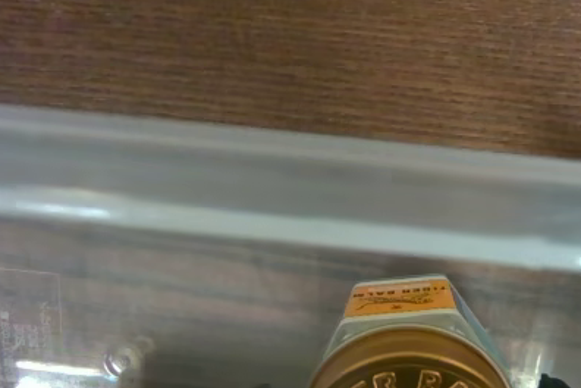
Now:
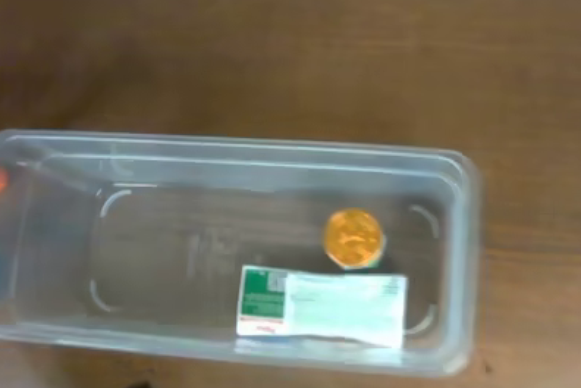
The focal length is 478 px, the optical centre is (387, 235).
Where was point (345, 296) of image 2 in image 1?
out of view
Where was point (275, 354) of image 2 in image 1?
out of view
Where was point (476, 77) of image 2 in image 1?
out of view
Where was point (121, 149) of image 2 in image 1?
out of view
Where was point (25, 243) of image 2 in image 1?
out of view
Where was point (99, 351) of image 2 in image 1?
out of view
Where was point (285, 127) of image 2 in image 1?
out of view
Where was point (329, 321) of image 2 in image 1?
out of view
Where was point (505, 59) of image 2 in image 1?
out of view
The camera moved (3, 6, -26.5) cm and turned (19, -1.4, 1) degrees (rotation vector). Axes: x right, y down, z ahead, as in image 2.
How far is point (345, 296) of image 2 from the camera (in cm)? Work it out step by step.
Match in image 1: out of view, so can't triangulate
Estimated depth ≈ 34.1 cm
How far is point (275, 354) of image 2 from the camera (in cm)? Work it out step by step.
Match in image 1: out of view, so can't triangulate
Estimated depth ≈ 33.7 cm
